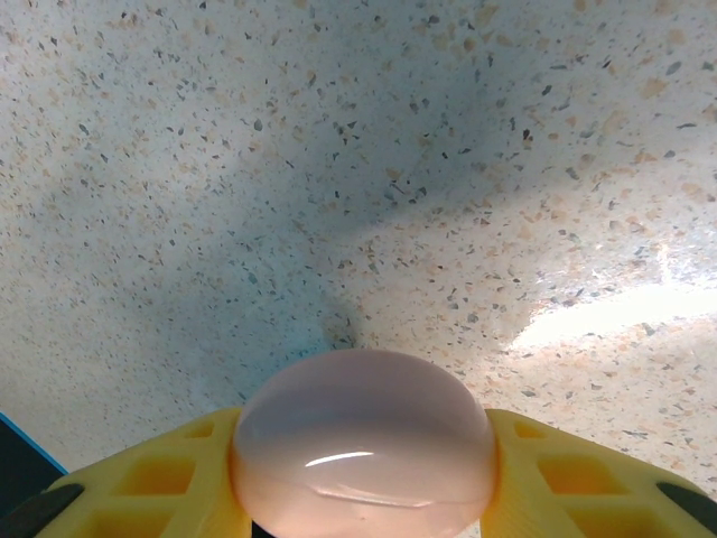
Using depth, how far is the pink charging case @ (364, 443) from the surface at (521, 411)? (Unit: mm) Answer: Just about 107 millimetres.
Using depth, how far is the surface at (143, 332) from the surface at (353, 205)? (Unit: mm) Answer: Just about 160 millimetres.
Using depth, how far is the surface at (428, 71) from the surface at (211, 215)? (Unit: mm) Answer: Just about 96 millimetres.
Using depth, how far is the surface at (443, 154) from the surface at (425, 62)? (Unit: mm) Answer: Just about 23 millimetres.
